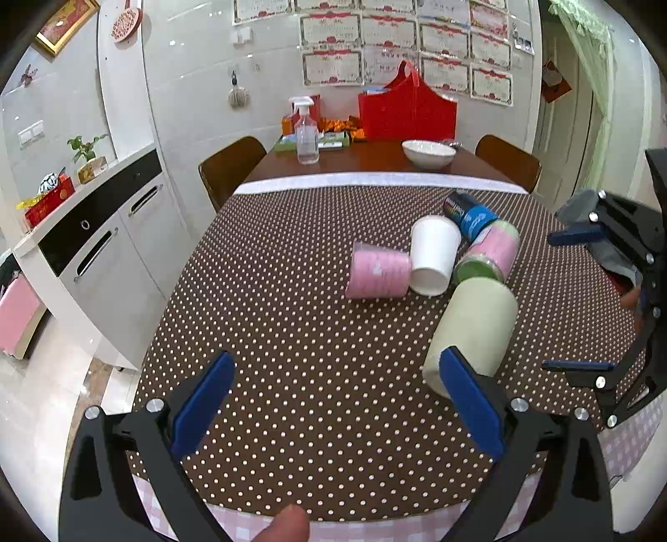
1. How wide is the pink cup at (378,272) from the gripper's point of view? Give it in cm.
6.9
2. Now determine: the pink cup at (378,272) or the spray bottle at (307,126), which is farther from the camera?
spray bottle
